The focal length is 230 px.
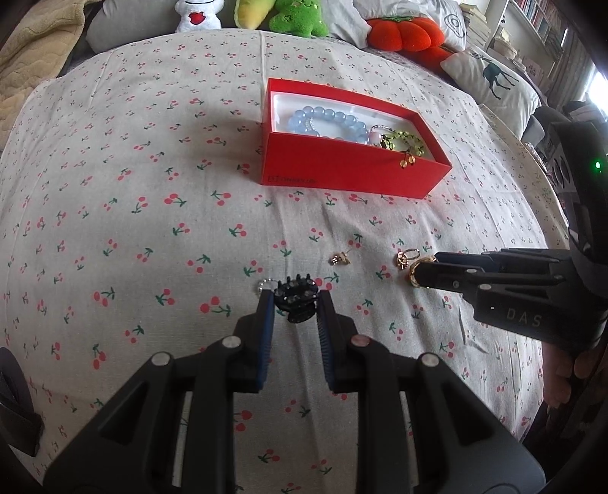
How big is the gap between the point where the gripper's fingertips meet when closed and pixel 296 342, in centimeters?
2.7

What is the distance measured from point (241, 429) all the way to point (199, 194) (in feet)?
0.53

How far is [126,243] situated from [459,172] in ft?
1.34

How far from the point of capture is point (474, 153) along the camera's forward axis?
13.15 inches

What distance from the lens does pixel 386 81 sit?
1.162ft

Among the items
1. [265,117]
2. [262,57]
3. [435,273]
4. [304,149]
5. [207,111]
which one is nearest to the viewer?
[435,273]

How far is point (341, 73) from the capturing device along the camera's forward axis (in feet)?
1.03

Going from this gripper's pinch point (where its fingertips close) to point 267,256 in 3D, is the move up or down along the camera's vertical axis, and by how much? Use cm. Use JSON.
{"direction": "up", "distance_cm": 2.4}

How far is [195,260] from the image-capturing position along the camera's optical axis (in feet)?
0.47

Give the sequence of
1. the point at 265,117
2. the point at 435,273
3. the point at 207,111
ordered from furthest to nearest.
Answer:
1. the point at 207,111
2. the point at 265,117
3. the point at 435,273

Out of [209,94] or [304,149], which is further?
[209,94]

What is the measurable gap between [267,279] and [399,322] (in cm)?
10.1

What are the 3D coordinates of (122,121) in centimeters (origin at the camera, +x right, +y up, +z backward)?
(-20.3, 14.0, -19.6)

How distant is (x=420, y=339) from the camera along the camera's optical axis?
5.73 inches

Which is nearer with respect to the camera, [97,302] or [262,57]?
[97,302]

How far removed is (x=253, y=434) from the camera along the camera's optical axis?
0.10 m

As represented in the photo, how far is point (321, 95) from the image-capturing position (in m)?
0.20

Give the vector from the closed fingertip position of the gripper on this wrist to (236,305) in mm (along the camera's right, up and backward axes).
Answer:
(-35, -6, -6)

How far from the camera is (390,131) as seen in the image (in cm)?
21.7

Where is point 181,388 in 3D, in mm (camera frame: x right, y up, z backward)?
(-39, -52, -63)

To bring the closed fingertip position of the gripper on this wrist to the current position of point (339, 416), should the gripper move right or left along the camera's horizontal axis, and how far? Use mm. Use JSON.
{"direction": "right", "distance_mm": 27}

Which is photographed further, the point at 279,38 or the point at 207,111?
the point at 279,38

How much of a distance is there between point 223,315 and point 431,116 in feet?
1.61

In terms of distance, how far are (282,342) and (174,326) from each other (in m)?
0.07

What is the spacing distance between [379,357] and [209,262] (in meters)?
0.12

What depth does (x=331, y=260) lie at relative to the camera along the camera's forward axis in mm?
168

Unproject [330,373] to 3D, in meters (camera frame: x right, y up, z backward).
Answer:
(0.013, -0.046, -0.071)
